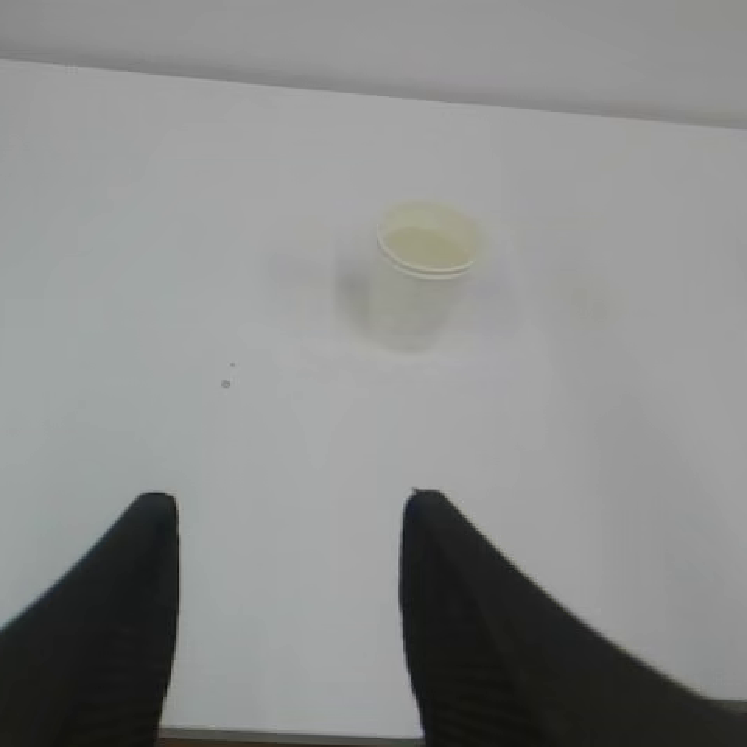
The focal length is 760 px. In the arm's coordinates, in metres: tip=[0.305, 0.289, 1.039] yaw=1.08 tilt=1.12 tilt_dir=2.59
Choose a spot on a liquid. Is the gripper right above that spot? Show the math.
Liquid: pixel (420, 248)
Going straight down, the gripper lands: below the picture
Error right in the picture ≈ 0.120 m
Error up in the picture ≈ 0.342 m
Picture right, in the arm's axes = (cos(yaw), sin(yaw)) = (cos(1.08), sin(1.08)) = (0.471, 0.882)
Picture up, in the arm's axes = (-sin(yaw), cos(yaw)) = (-0.882, 0.471)
Move = error right × picture right + error up × picture up = 0.120 × (0.471, 0.882) + 0.342 × (-0.882, 0.471) = (-0.245, 0.267) m
Target = tip + move = (0.305, 0.289) + (-0.245, 0.267) = (0.060, 0.556) m
Distance to move = √((-0.245)² + 0.267²) = 0.362 m
Lined up (within 0.02 m)? 0.362 ≥ 0.02, so no
